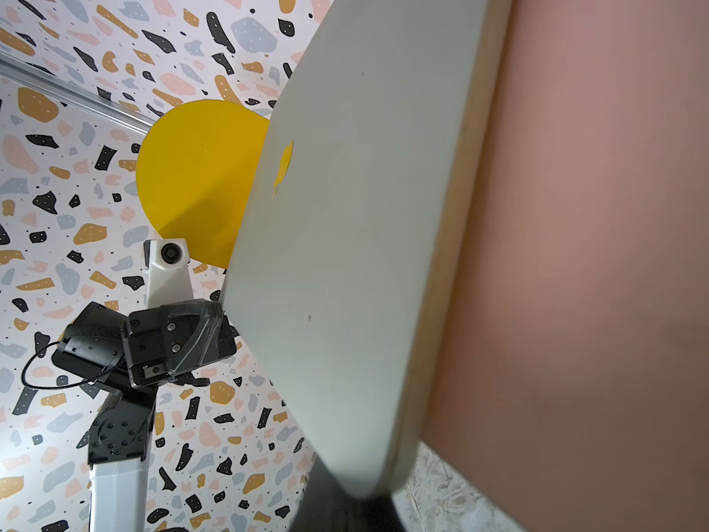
Operator: By how much does the camera's distance to the spot at pixel (169,360) exceed its distance to the spot at pixel (279,188)? A rough figure will do.
Robot: 3 inches, approximately.
Operator: How far does the spot at pixel (415,163) lie from the point of view of this shot? A rough figure will do.
Robot: Around 3 inches.
Operator: How far is the spot at pixel (415,163) located from the spot at pixel (50,92)? A rough figure will do.
Robot: It comes to 34 inches.
Operator: Any idea how far the spot at pixel (169,360) is from the spot at pixel (125,131)? A rough figure will do.
Robot: Estimated: 25 inches.
Operator: Judging from the image, how far is the spot at pixel (279,188) from the spot at pixel (138,336)? A rough figure will do.
Robot: About 8 inches apart.
Operator: Say the depth of the spot at pixel (107,278). A rough figure will do.
Robot: 26 inches from the camera.
Operator: Out of the spot at pixel (125,131) and the spot at pixel (138,336), which is closer in?
Robot: It looks like the spot at pixel (138,336) is nearer.
Operator: Tell me how far into the scene the spot at pixel (50,92) sits, measured from the camera. A rough figure will do.
Robot: Estimated at 23 inches.
